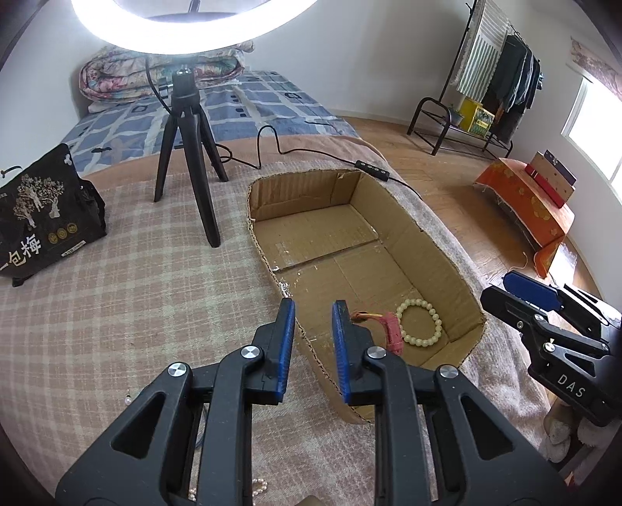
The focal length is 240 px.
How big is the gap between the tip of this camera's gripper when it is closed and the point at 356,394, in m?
0.068

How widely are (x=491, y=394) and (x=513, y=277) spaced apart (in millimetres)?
174

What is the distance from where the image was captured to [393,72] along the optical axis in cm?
143.2

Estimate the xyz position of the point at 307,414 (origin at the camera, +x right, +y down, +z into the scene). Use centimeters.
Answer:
(-0.3, 14.7, 17.1)

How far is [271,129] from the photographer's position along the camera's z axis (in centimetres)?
53.5

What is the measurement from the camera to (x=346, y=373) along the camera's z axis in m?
0.073

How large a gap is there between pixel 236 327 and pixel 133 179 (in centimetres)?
32.0

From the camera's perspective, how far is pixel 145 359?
16.8 cm

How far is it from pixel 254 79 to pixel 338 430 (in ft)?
4.276

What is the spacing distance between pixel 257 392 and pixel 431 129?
247.1cm

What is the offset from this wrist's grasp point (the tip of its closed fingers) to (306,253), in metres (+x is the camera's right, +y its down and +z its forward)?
(-0.005, -0.026, 0.148)

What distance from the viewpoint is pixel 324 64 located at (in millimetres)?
1283

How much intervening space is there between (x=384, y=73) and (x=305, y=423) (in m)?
2.024

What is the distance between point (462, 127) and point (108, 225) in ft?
7.481

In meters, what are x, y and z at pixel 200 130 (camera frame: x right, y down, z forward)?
(-0.135, -0.141, 0.246)

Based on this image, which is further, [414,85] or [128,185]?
[414,85]

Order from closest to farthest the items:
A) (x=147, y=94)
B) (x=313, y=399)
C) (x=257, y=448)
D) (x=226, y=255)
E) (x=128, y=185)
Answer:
(x=257, y=448) → (x=313, y=399) → (x=226, y=255) → (x=128, y=185) → (x=147, y=94)

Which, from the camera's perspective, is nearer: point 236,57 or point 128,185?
point 128,185

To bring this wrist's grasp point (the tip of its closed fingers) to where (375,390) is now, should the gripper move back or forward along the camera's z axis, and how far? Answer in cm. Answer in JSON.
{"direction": "back", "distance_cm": 6.5}

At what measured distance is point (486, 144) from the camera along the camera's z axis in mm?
2187

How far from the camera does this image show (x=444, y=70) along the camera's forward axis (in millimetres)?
1465

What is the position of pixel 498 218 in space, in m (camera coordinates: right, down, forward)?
(1.184, -0.172, 1.169)

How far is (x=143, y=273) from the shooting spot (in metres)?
0.223

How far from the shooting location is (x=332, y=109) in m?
1.589

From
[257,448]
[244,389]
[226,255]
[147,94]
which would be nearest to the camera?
[244,389]

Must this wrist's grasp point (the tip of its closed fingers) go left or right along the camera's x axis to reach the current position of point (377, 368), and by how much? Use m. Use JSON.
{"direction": "right", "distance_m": 0.023}

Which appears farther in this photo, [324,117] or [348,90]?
[348,90]
